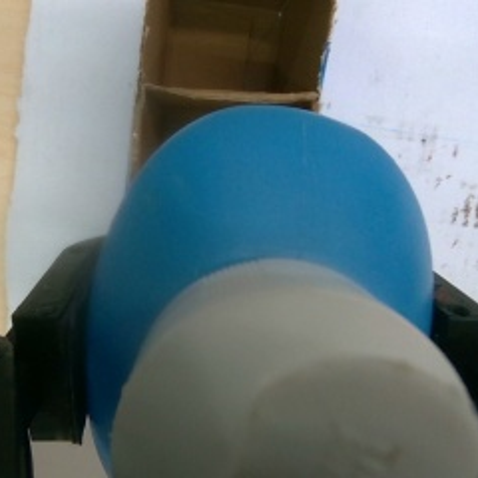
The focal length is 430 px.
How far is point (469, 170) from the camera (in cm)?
40.0
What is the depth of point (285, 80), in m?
0.328
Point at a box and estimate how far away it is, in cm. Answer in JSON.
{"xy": [232, 52], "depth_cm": 37.9}
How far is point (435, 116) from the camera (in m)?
0.392
